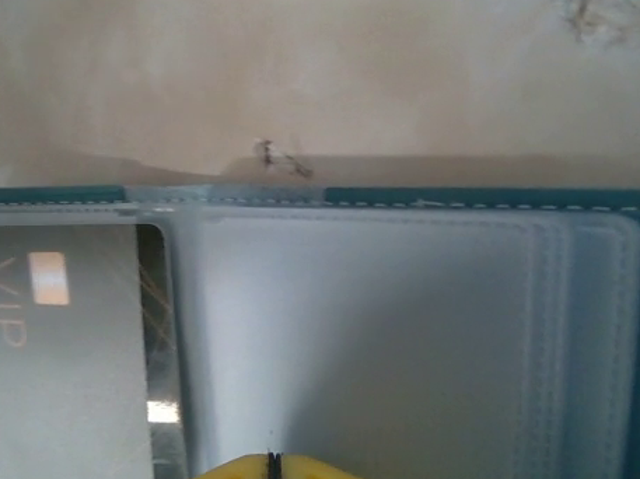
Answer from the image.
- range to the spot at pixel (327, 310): 9 cm
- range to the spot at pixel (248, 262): 10 cm
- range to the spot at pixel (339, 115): 9 cm
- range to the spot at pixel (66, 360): 11 cm
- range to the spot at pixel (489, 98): 8 cm
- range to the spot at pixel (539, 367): 8 cm
